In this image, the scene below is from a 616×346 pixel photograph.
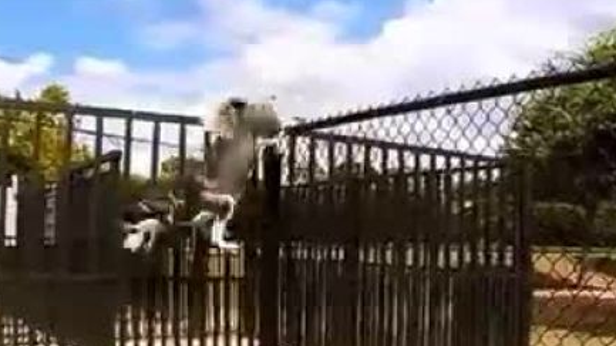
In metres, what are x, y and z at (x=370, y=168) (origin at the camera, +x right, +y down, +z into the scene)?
(0.30, -0.02, 5.04)

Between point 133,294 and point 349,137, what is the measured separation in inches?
47.6

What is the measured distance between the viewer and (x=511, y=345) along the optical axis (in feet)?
20.5

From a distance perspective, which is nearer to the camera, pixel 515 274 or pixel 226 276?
pixel 226 276

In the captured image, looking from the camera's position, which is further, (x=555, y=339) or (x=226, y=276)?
(x=555, y=339)

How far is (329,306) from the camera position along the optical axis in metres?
4.93

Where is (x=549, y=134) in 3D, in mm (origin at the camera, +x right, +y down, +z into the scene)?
(1237, -199, 5417)

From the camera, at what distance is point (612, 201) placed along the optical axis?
3.79m

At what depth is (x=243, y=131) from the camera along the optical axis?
5085 mm

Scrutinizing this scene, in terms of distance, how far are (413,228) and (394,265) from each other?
23 centimetres

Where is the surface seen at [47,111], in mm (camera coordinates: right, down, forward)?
(-1109, -257, 4771)

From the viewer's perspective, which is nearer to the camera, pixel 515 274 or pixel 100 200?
pixel 100 200

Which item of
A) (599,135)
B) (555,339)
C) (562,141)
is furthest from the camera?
(555,339)

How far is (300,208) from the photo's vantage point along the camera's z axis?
495cm

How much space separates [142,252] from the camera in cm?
494

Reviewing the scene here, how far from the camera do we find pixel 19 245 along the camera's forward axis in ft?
16.7

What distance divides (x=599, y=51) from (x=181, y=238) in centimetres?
975

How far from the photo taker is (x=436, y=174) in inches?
209

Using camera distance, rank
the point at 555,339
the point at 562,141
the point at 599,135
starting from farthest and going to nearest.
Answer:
the point at 555,339 > the point at 562,141 > the point at 599,135

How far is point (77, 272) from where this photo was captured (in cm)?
484

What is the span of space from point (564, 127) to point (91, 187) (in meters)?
2.32

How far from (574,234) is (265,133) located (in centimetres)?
155

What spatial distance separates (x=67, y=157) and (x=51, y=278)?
557 mm
